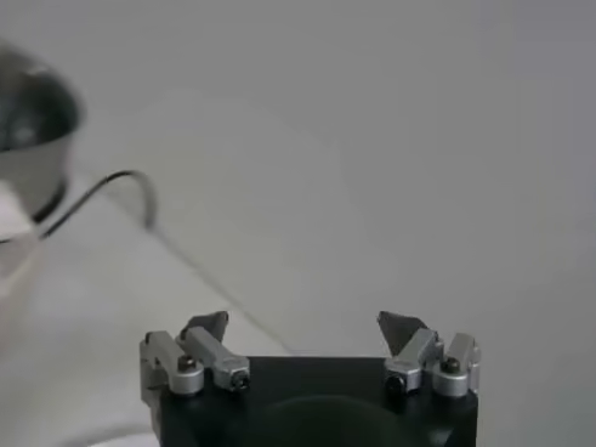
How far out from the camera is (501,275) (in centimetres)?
40.9

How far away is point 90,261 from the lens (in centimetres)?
43.3

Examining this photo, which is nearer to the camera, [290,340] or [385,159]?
[385,159]

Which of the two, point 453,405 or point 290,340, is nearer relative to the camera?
point 453,405

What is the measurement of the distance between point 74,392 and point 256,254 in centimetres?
24.6

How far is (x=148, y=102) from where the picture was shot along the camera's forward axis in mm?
486

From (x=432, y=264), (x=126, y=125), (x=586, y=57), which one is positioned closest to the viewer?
(x=586, y=57)

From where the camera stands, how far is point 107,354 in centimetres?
37.1

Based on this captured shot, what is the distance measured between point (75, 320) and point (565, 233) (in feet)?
1.539

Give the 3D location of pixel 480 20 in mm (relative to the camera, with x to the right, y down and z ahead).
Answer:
(168, -188, 370)

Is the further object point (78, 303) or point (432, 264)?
point (432, 264)

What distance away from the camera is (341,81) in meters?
0.422

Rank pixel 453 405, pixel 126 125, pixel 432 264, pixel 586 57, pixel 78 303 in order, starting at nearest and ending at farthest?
pixel 453 405
pixel 586 57
pixel 78 303
pixel 432 264
pixel 126 125

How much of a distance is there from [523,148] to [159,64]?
0.406m

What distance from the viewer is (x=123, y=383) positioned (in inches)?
14.16

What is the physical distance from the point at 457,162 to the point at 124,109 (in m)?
0.402

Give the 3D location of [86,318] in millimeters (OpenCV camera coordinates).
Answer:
(-209, 94, 384)

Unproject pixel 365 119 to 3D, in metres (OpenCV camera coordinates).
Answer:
(0.072, -0.110, 0.425)

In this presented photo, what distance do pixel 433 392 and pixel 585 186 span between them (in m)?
0.308

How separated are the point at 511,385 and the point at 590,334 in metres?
0.094

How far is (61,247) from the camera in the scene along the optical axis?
0.425 meters

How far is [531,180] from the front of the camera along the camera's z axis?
0.382m

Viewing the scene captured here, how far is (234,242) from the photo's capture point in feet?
1.673
